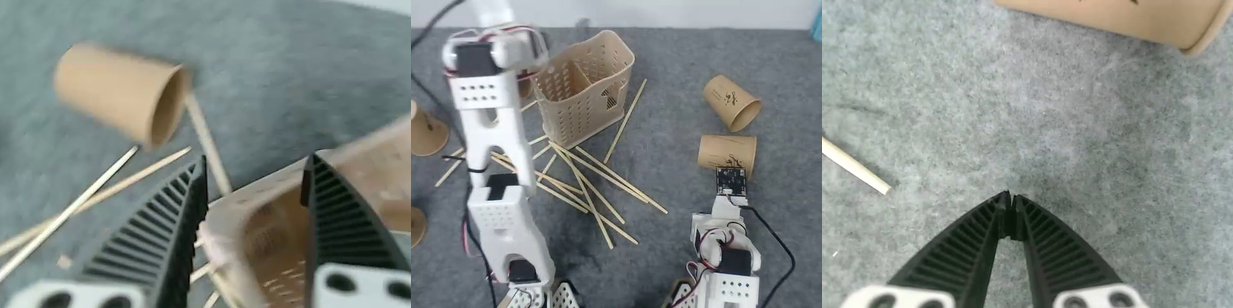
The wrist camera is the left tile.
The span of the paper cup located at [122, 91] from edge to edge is 6.1 cm.
